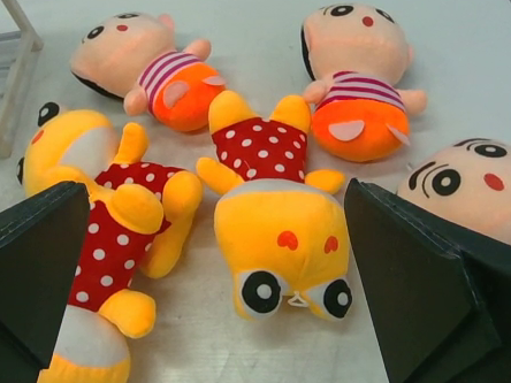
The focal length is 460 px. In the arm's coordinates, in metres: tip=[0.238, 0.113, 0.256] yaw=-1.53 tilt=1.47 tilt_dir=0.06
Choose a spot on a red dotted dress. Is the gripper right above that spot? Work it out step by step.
Red dotted dress: pixel (112, 253)
Going straight down, the gripper lands at: (255, 319)
Offset right in the image ≈ -0.101 m
Offset up in the image ≈ 0.042 m
Image right, in the arm's axes = (cos(yaw), sin(yaw)) = (cos(-1.53), sin(-1.53)) = (0.041, -0.999)
Image up, in the arm's axes = (-sin(yaw), cos(yaw)) = (0.999, 0.041)
Move = offset right × image right + offset up × image up = -0.101 × (0.041, -0.999) + 0.042 × (0.999, 0.041) = (0.038, 0.103) m
Target = tip + move = (0.238, 0.113) + (0.038, 0.103) = (0.276, 0.216) m
Distance to move = √(0.038² + 0.103²) = 0.110 m
Lined up (within 0.02 m)? 0.110 ≥ 0.02, so no
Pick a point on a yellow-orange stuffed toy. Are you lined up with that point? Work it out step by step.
Yellow-orange stuffed toy: pixel (279, 216)
Going straight down, the gripper lands at: (255, 319)
Offset right in the image ≈ 0.022 m
Offset up in the image ≈ 0.065 m
Image right, in the arm's axes = (cos(yaw), sin(yaw)) = (cos(-1.53), sin(-1.53)) = (0.041, -0.999)
Image up, in the arm's axes = (-sin(yaw), cos(yaw)) = (0.999, 0.041)
Move = offset right × image right + offset up × image up = 0.022 × (0.041, -0.999) + 0.065 × (0.999, 0.041) = (0.066, -0.019) m
Target = tip + move = (0.238, 0.113) + (0.066, -0.019) = (0.304, 0.094) m
Distance to move = √(0.066² + (-0.019)²) = 0.069 m
Lined up (within 0.02 m)? 0.069 ≥ 0.02, so no
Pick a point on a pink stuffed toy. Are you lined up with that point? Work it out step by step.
Pink stuffed toy: pixel (488, 186)
Going straight down, the gripper lands at: (255, 319)
Offset right in the image ≈ 0.169 m
Offset up in the image ≈ 0.076 m
Image right, in the arm's axes = (cos(yaw), sin(yaw)) = (cos(-1.53), sin(-1.53)) = (0.041, -0.999)
Image up, in the arm's axes = (-sin(yaw), cos(yaw)) = (0.999, 0.041)
Move = offset right × image right + offset up × image up = 0.169 × (0.041, -0.999) + 0.076 × (0.999, 0.041) = (0.083, -0.166) m
Target = tip + move = (0.238, 0.113) + (0.083, -0.166) = (0.321, -0.053) m
Distance to move = √(0.083² + (-0.166)²) = 0.186 m
Lined up (within 0.02 m)? 0.186 ≥ 0.02, so no
